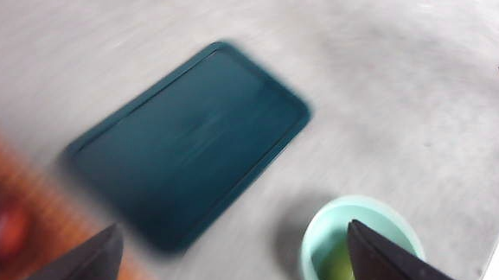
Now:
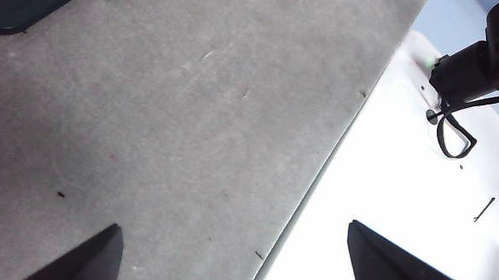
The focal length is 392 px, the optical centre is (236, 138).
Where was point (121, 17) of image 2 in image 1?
[249, 232]
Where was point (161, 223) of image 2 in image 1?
out of view
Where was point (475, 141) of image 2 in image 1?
out of view
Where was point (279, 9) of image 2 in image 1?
[382, 197]
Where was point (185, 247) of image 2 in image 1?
out of view
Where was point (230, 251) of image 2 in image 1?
out of view
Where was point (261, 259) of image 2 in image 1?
out of view
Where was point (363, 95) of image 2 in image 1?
[478, 275]
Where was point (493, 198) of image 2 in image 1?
out of view
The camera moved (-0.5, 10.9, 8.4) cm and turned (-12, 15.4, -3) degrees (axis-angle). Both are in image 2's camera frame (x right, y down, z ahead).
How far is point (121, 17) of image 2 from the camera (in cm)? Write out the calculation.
In image 1: (249, 232)
Lens distortion: small
With the camera's turn undone = (249, 232) rotated by (12, -15.4, 3) degrees = (140, 147)
Parallax in y = 147 - 17 = 130 px
Pixels from centre = 147 - 138 = 9 px
Depth = (focal length * move down - pixels from centre * move ahead) / parallax = (392 * 10.9 - 9 * 8.4) / 130 = (4272.8 - 75.6) / 130 = 4197.2 / 130 = 32.3 cm
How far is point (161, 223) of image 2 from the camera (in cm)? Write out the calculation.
In image 1: out of view, so can't triangulate
Depth ≈ 29.1 cm
